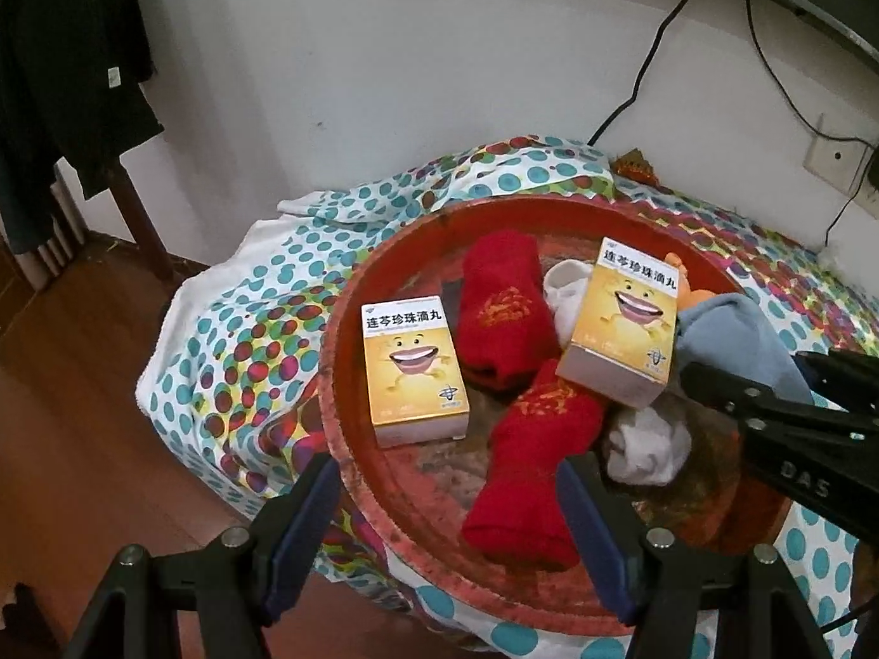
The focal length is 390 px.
To head to the yellow carton at <413, 374>, should the round tray at <416, 495> move down or up in the image? Return JSON.

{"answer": "up"}

Would the yellow carton at <413, 374> turn out narrow enough for fingers spreading to 0.03 m? Return JSON.

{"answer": false}

